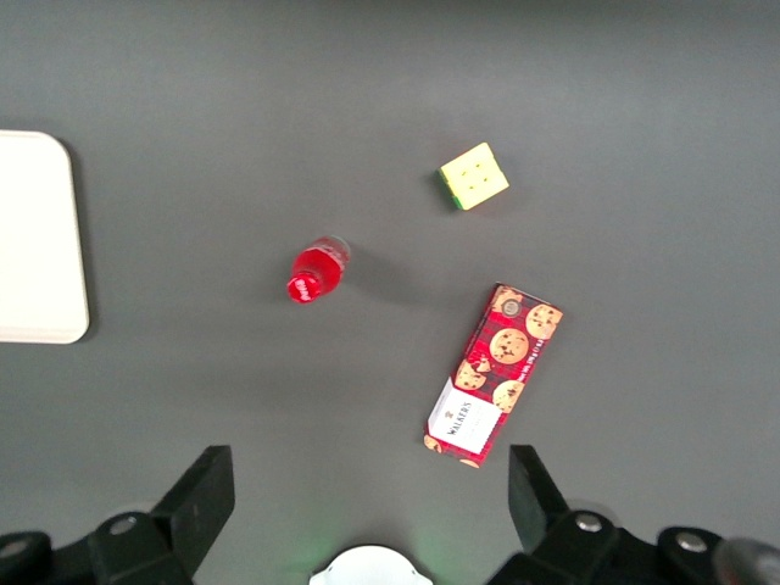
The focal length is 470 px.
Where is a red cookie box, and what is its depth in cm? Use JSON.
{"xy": [516, 328], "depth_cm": 58.9}
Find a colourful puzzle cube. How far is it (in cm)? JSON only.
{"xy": [475, 177], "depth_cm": 53.0}
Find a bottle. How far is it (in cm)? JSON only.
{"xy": [318, 267], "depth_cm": 46.6}
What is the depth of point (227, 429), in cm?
66.0
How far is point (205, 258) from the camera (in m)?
0.604
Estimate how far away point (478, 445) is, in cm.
62.5
